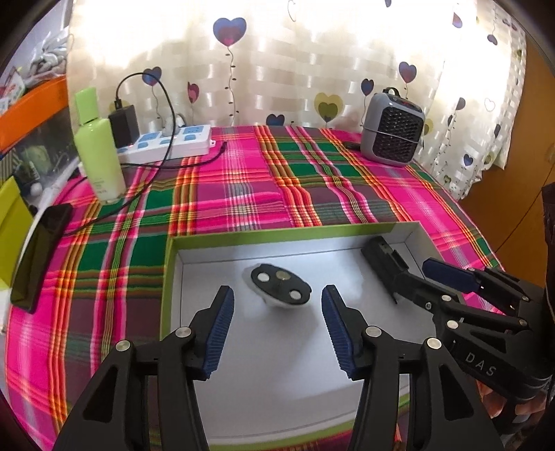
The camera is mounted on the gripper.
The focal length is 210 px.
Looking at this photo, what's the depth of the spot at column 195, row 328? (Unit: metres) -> It's roughly 0.078 metres from the lens.
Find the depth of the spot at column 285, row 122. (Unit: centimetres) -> Depth: 42.7 centimetres.
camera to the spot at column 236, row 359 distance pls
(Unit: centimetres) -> 12.9 centimetres, roughly.
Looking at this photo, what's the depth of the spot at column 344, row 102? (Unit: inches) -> About 16.3 inches.
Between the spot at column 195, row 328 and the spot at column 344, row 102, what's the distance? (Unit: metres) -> About 0.524 metres, straight-line.
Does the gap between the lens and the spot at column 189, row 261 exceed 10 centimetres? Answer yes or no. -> yes
